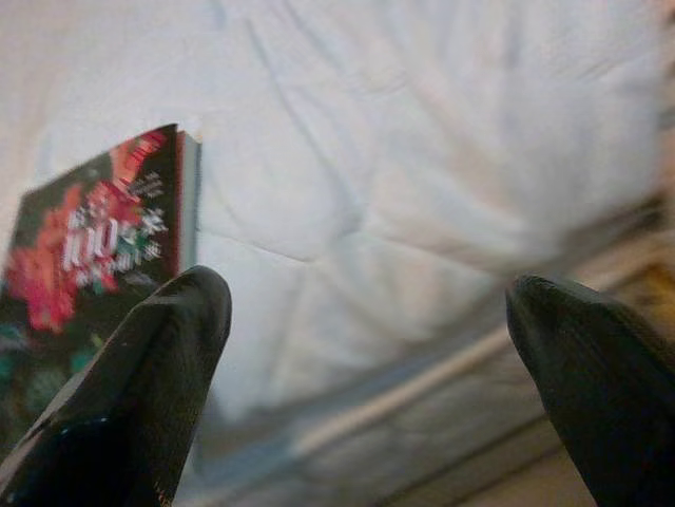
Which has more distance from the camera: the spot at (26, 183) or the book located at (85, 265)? The spot at (26, 183)
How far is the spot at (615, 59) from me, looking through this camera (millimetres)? 207 millimetres
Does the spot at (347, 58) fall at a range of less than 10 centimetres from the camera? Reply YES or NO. NO
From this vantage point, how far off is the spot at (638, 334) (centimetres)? 6.8 centimetres
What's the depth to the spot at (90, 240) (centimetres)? 26.9 centimetres
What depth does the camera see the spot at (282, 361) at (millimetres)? 218 millimetres
